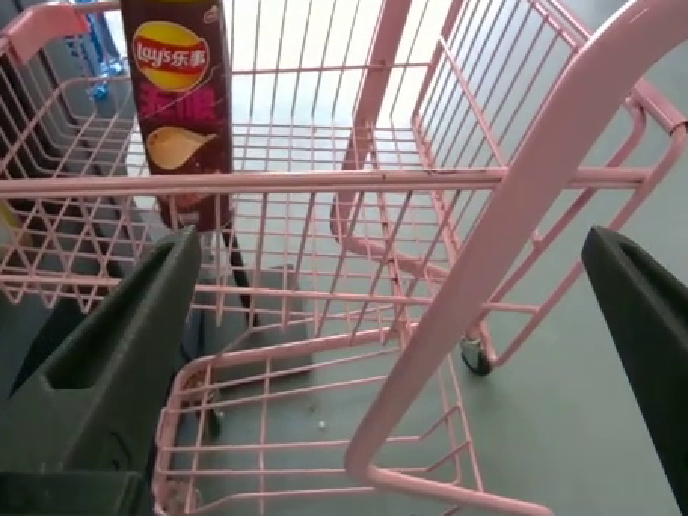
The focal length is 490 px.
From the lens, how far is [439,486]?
50.4 centimetres

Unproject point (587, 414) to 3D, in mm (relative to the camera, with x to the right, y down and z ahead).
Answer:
(420, 270, 834)

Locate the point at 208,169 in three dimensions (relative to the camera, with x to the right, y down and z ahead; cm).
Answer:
(-9.6, -6.3, 35.4)

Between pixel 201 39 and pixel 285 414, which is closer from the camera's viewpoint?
pixel 201 39

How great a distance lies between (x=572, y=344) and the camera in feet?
3.022

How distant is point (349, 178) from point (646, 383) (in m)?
0.164

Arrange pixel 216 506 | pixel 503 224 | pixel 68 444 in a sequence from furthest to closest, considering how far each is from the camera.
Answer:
pixel 216 506 → pixel 503 224 → pixel 68 444

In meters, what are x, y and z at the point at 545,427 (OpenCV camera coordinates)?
(0.341, 0.287, 0.820)

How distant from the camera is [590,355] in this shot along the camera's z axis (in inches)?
35.68

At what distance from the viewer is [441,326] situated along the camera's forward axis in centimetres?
28.6

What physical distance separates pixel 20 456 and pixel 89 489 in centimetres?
1.2

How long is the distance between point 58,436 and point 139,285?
4.0cm

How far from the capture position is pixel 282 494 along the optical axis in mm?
732

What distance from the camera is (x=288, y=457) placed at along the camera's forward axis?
0.773 metres

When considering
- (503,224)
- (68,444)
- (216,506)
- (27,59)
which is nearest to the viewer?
(68,444)

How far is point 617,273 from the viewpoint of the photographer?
0.346 feet

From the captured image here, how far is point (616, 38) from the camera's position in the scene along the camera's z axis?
165 mm

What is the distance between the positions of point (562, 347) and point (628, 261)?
2.954 ft

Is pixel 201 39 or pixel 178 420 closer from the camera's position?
pixel 201 39

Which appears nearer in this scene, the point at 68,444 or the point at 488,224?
the point at 68,444

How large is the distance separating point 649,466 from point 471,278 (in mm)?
753

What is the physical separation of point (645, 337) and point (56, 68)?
52.7cm

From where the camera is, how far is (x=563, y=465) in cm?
78.1
